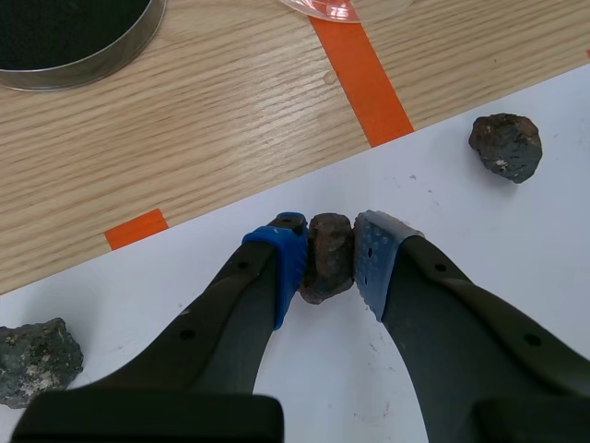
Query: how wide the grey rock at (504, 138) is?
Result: 26 mm, roughly.
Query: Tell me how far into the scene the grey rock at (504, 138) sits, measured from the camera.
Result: Estimated at 130 mm.
